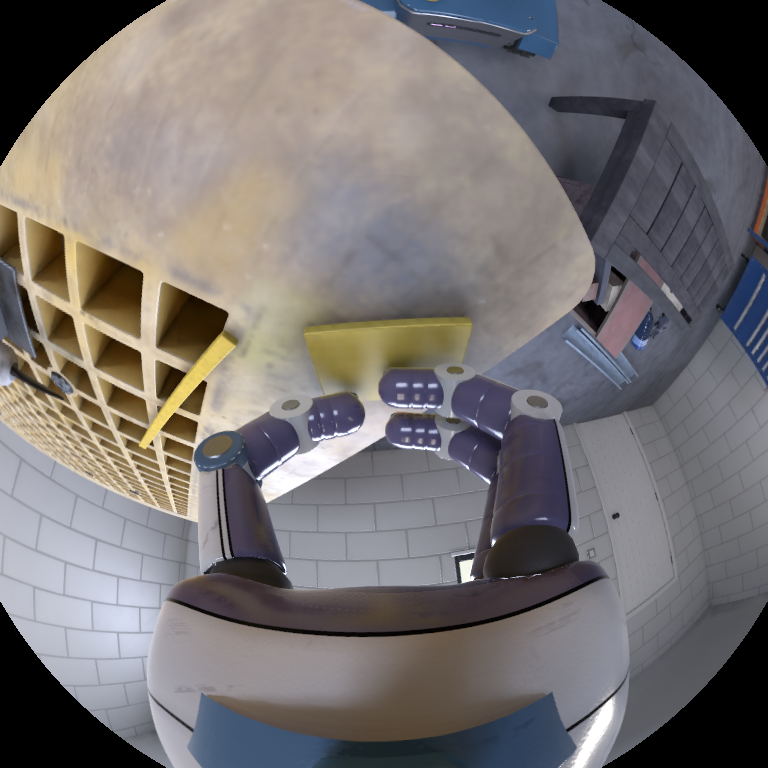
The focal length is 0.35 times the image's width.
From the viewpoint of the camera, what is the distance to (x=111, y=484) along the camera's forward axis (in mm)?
389

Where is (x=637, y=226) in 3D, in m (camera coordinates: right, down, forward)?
(0.613, -0.381, 0.347)

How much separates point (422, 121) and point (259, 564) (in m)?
0.11

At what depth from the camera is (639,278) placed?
1.509 feet

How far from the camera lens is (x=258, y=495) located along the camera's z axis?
2.60 inches

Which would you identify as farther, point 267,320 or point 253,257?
point 267,320

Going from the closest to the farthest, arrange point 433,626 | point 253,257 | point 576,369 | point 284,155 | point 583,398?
point 433,626
point 284,155
point 253,257
point 576,369
point 583,398

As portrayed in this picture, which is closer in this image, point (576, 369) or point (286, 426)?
point (286, 426)

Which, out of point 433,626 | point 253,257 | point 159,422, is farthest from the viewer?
point 159,422

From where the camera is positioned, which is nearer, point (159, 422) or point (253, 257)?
point (253, 257)

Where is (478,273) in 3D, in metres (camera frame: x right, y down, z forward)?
(0.032, -0.037, 0.080)

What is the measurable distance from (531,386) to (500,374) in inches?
12.96

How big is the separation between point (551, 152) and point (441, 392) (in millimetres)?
1077

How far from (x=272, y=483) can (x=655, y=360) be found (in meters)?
2.79

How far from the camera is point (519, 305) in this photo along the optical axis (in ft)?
0.30

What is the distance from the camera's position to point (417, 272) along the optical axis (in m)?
0.08

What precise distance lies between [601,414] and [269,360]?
3.05m

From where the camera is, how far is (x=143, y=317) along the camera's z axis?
3.09 inches

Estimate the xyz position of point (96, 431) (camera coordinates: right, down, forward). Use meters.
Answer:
(-0.313, 0.052, 0.163)

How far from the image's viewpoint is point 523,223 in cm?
6.5

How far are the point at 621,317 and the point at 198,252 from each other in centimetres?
127.2

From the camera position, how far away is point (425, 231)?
0.226 ft

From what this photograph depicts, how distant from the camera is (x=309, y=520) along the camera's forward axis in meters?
1.82
